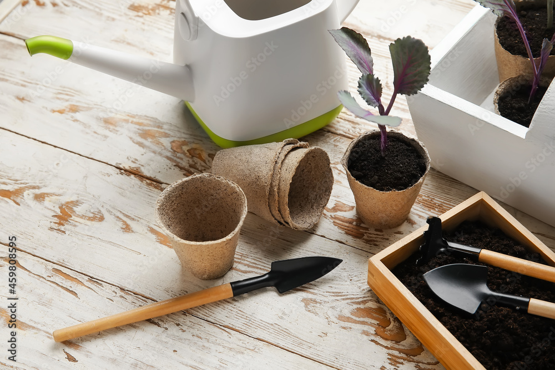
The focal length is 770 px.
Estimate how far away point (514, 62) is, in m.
0.601
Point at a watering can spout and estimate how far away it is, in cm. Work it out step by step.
Pixel: (120, 64)
Edge pixels: (26, 39), (193, 87)
Span in the image = sqrt((193 - 26)^2 + (87 - 39)^2) = 174 px
True span ≈ 13.8 cm
Distance from the camera = focal length * true span / span in the image = 770 * 13.8 / 174 = 61.1 cm
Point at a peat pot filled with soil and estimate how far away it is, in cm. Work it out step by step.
Pixel: (386, 177)
Edge pixels: (381, 228), (389, 131)
Span in the image = sqrt((389 - 381)^2 + (228 - 131)^2) = 97 px
True span ≈ 7.5 cm
Distance from the camera = focal length * true span / span in the image = 770 * 7.5 / 97 = 59.5 cm
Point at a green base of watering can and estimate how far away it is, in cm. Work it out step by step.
Pixel: (277, 136)
Edge pixels: (208, 135), (338, 115)
Span in the image = sqrt((338 - 208)^2 + (135 - 115)^2) = 132 px
True span ≈ 11.4 cm
Distance from the camera = focal length * true span / span in the image = 770 * 11.4 / 132 = 66.5 cm
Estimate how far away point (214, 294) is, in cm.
58.1
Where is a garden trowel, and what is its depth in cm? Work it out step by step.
Pixel: (214, 294)
Edge pixels: (54, 336), (341, 260)
Span in the image = sqrt((341 - 54)^2 + (336 - 260)^2) = 297 px
True span ≈ 22.5 cm
Distance from the camera = focal length * true span / span in the image = 770 * 22.5 / 297 = 58.3 cm
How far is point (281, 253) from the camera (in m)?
0.619
